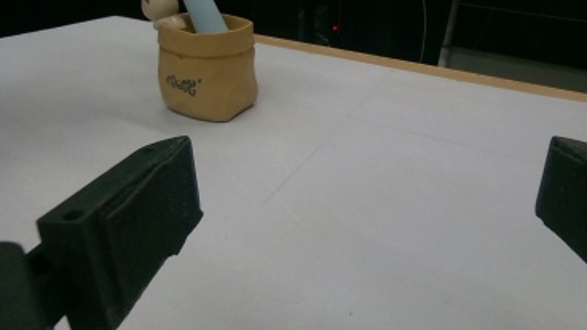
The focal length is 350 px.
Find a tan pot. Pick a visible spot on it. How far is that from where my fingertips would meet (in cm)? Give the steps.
Where the fingertips would meet: at (365, 158), depth ≈ 11.2 cm
Tan pot: at (204, 69), depth ≈ 27.3 cm
Forward = object depth - fingertip depth = 27.3 - 11.2 = 16.1 cm
Right of the fingertips ≈ -11.4 cm
Down from the fingertips ≈ -6.1 cm
Distance = √(forward² + right² + down²) = √(16.1² + (-11.4)² + (-6.1)²) = 20.6 cm
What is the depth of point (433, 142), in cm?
28.4
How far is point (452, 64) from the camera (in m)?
1.691
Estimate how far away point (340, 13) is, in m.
1.957
